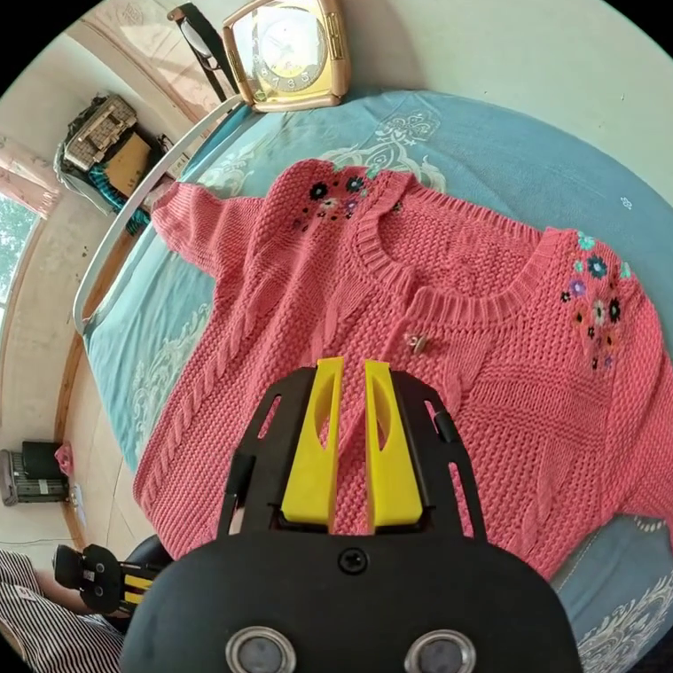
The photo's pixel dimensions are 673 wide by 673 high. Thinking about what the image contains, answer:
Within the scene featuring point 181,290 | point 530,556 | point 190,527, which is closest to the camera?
point 530,556

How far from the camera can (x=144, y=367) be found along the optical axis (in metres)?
0.370

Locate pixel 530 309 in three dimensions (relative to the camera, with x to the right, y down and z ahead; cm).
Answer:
(18.2, -3.1, 19.1)

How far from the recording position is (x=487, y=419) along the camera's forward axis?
179 mm

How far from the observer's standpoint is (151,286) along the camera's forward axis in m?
0.434

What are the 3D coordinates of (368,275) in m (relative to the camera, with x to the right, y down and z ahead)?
(0.033, -0.065, 0.257)

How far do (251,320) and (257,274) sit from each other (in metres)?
0.058

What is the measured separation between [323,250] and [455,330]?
0.570 ft

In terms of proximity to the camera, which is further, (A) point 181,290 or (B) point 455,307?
(A) point 181,290

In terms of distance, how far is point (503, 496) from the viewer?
15.2cm

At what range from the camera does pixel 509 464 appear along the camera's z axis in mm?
160

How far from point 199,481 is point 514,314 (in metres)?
0.401

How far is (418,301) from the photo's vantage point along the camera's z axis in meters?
0.227

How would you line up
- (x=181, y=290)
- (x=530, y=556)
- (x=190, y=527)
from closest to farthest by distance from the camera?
(x=530, y=556) < (x=190, y=527) < (x=181, y=290)

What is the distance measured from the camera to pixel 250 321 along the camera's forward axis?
0.944ft

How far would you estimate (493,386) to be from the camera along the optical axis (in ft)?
0.610

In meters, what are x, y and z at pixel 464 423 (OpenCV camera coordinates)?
(0.110, 0.072, 0.185)

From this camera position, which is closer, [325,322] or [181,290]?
[325,322]

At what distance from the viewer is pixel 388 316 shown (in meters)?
0.236

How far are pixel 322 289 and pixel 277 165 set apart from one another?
0.324 meters

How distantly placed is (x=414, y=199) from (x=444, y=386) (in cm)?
22.8

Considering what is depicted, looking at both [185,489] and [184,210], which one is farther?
[184,210]

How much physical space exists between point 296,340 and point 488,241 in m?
0.232
